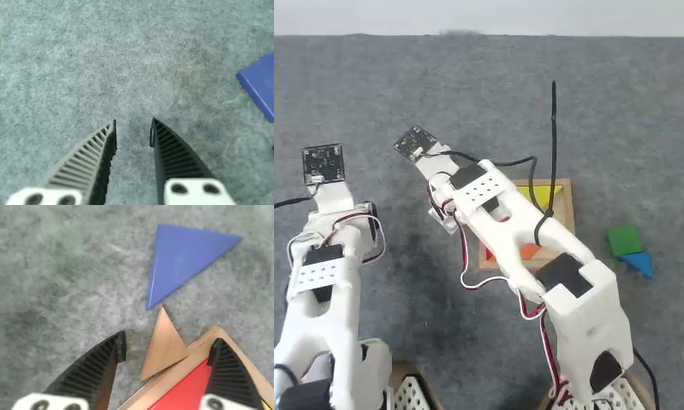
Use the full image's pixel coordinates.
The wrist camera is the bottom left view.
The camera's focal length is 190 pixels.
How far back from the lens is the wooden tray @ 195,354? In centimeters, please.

11.6 centimetres or so.

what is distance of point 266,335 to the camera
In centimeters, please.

Point 266,335 sits about 12.2 centimetres away.

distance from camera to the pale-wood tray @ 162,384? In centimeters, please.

11.6 centimetres, roughly.

